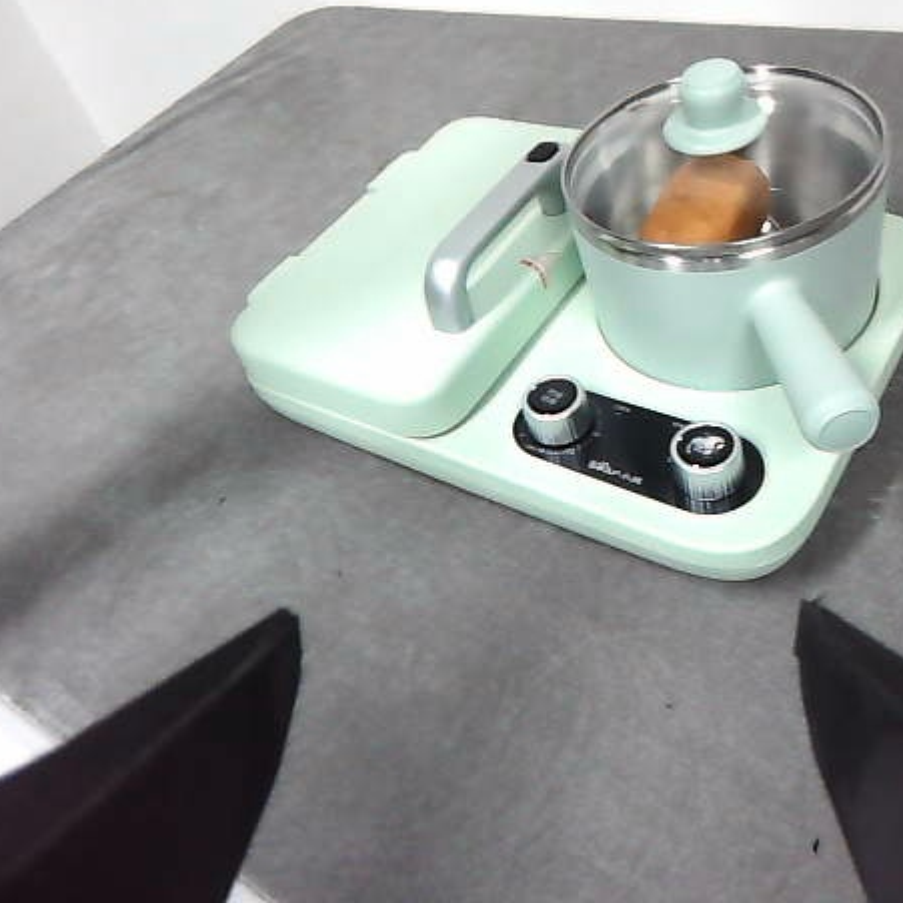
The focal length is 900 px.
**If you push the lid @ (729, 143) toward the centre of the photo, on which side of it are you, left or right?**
right

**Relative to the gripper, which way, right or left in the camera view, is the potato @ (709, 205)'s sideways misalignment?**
right

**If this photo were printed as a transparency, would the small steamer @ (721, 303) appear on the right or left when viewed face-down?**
left

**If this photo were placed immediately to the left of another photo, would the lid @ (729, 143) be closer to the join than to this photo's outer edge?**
yes

